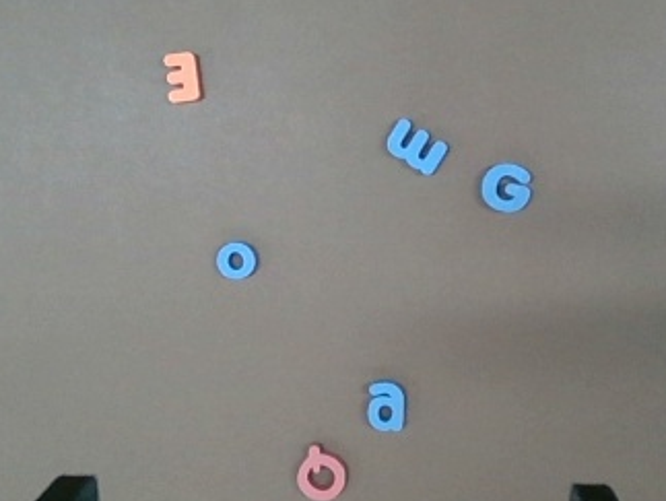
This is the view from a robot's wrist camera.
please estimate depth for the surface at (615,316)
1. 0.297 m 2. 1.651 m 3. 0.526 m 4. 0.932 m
3.
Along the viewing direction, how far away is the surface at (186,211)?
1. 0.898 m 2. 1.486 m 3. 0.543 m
3.
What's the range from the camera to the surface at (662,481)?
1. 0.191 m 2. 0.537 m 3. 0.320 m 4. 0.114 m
2.
